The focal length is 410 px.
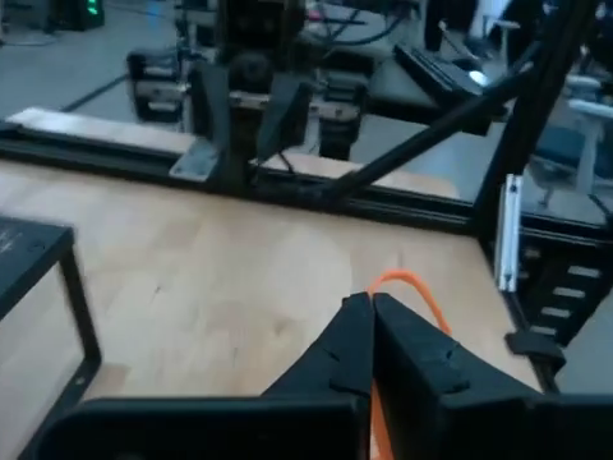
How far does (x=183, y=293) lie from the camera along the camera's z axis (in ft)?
1.394

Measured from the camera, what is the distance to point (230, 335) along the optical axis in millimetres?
387

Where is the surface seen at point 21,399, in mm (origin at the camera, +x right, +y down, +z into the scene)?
(-211, 126, 316)

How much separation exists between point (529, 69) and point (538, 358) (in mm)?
320

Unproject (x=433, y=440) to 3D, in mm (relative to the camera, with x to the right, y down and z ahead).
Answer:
(19, 31, 59)

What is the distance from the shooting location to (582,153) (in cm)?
168.5

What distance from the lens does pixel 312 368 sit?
0.065 m

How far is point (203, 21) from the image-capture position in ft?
2.860

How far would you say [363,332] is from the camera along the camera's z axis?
0.260 ft

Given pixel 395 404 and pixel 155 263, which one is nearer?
pixel 395 404

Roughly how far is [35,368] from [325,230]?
336 millimetres

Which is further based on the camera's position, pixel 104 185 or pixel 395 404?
pixel 104 185

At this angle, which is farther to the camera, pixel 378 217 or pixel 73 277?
pixel 378 217

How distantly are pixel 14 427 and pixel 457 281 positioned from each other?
1.451 ft

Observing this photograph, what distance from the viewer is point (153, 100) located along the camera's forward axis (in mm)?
334

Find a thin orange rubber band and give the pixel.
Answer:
[405, 288]

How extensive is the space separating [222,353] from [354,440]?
0.356 meters

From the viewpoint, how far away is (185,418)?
0.035 meters
